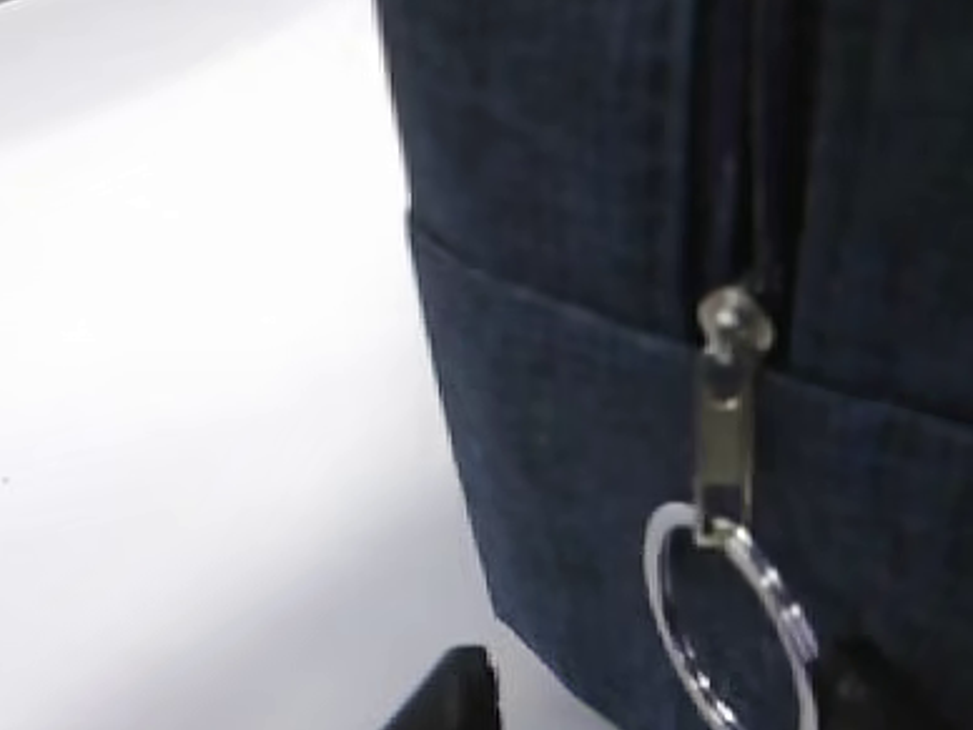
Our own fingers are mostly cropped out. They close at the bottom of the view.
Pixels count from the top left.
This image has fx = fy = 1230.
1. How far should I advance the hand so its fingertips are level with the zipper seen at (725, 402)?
0.005 metres
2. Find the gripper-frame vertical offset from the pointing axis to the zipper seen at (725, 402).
0.032 metres up
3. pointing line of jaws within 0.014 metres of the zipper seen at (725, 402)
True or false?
false
